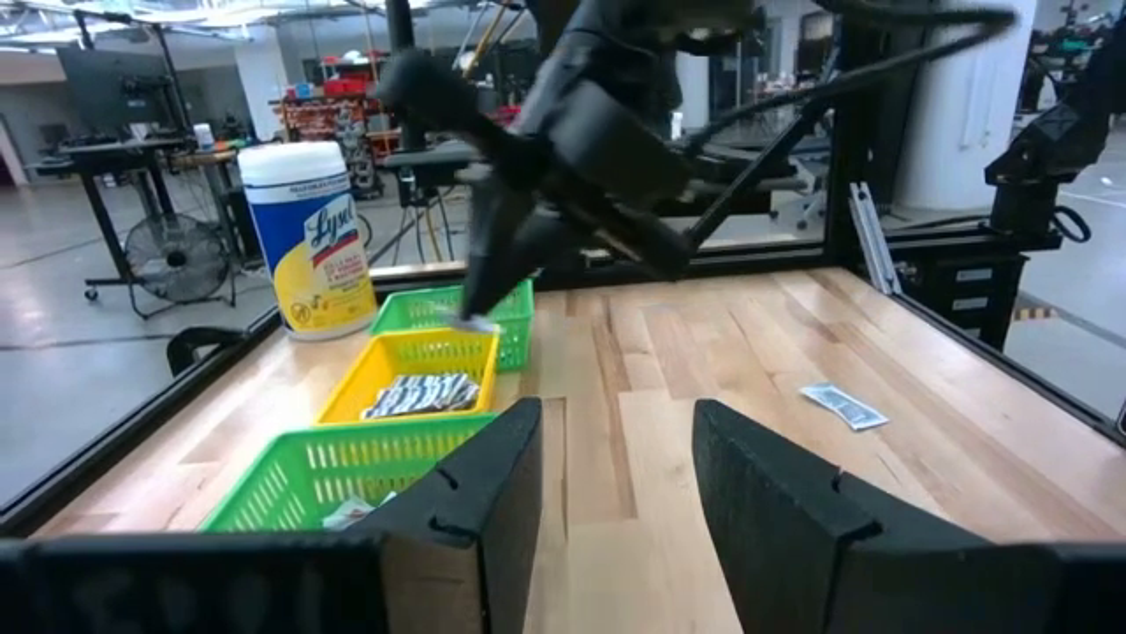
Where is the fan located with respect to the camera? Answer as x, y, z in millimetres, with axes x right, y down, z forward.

(-2354, -450, 3364)

